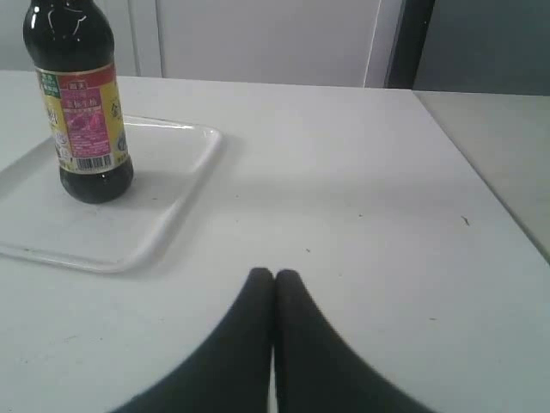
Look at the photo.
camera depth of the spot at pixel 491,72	0.99m
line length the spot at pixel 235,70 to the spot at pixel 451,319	0.89m
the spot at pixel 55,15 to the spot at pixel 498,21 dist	0.93m
